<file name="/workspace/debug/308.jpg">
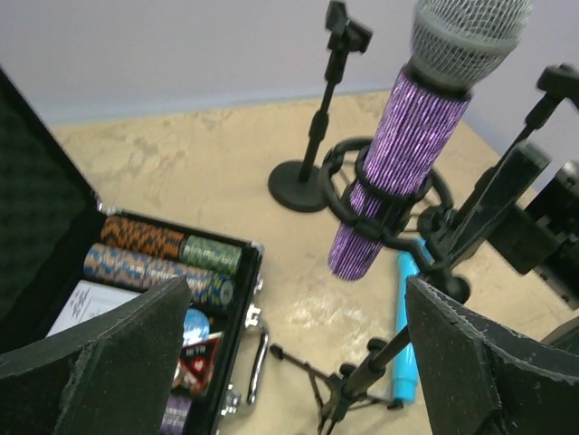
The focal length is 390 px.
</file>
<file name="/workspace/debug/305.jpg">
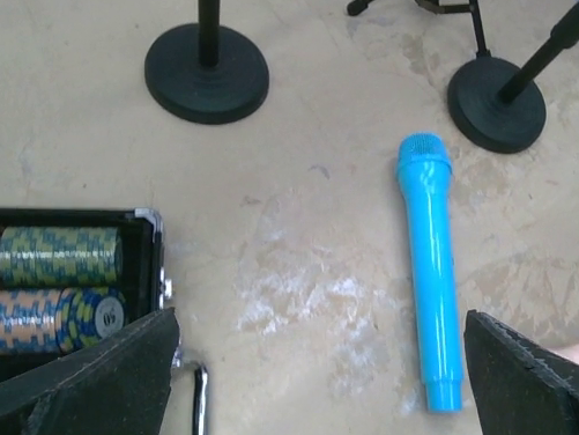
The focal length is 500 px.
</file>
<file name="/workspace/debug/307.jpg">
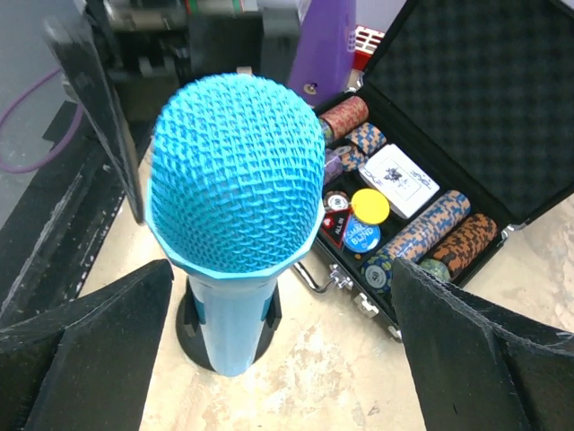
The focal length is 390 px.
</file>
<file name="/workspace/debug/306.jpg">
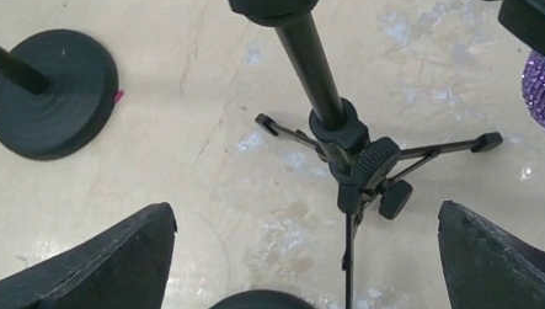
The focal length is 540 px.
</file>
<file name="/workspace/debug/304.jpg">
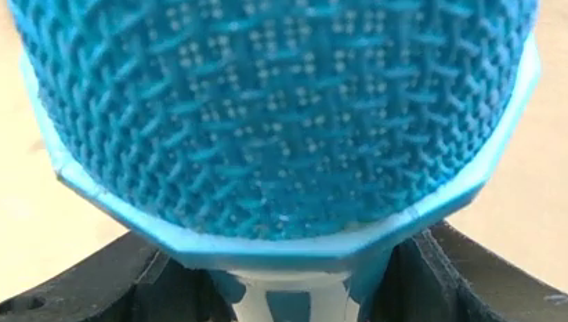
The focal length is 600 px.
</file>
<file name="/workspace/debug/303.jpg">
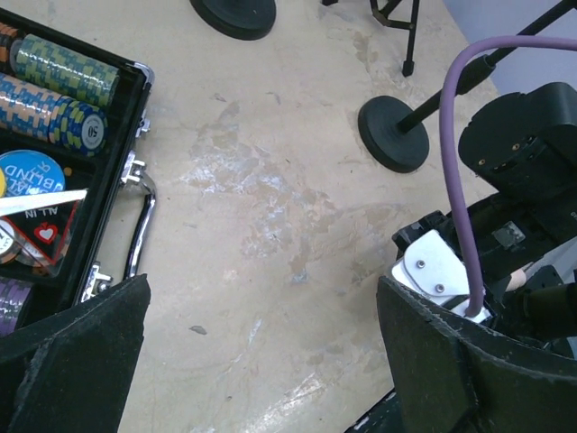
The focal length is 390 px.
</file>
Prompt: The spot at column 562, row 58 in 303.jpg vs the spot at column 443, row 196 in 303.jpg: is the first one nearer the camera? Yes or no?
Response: no

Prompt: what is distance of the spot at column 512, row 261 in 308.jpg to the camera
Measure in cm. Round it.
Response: Its depth is about 28 cm.

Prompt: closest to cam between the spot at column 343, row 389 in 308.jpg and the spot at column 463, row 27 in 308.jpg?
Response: Pretty sure it's the spot at column 463, row 27 in 308.jpg.

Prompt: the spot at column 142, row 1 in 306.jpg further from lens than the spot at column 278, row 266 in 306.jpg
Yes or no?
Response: yes

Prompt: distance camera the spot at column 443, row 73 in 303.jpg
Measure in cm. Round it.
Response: Maybe 64 cm.

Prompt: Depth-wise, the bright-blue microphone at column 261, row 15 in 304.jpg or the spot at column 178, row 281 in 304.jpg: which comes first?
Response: The bright-blue microphone at column 261, row 15 in 304.jpg sits closer.

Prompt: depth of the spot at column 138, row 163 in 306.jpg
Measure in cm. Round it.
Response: Its depth is about 41 cm.

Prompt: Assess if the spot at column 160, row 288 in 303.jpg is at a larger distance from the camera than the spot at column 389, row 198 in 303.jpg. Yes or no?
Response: no

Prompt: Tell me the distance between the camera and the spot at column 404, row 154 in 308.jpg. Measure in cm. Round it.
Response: It's roughly 22 cm from the lens.

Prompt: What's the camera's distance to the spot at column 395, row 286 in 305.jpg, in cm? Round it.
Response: I'd say 40 cm.

